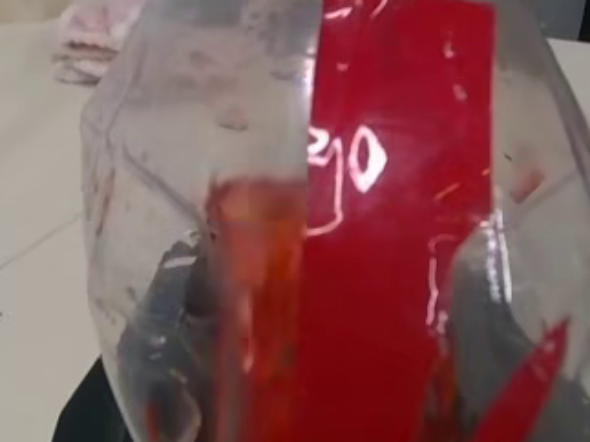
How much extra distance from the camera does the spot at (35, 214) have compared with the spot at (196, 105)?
~29.0 cm
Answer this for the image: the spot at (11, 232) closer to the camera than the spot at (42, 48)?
Yes
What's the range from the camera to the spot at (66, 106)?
~47.9 cm
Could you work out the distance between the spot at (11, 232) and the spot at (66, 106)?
~15.3 cm
